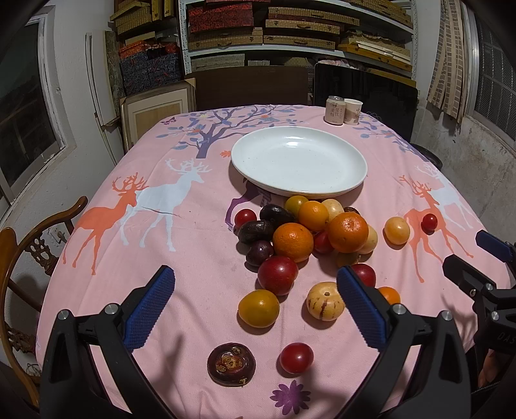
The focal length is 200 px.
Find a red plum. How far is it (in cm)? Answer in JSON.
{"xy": [277, 275], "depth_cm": 17.9}
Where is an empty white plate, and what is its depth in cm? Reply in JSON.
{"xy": [298, 160], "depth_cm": 37.7}
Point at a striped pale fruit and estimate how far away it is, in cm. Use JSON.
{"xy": [325, 301], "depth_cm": 15.8}
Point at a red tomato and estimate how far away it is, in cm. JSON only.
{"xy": [296, 357], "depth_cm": 12.6}
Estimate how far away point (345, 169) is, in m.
0.352
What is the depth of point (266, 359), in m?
0.145
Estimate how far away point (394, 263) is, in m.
0.207
